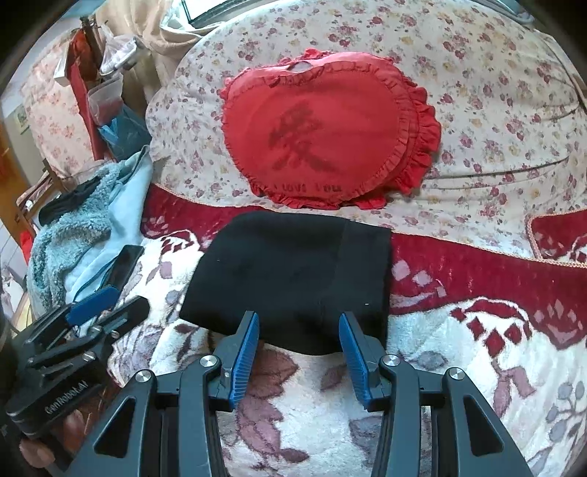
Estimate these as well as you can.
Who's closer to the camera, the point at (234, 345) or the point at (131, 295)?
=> point at (234, 345)
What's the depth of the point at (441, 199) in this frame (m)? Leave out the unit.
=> 0.372
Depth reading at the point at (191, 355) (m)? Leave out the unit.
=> 0.228
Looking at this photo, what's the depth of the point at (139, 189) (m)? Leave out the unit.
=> 0.464
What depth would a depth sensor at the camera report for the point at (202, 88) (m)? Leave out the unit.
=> 0.500
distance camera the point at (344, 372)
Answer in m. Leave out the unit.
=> 0.189
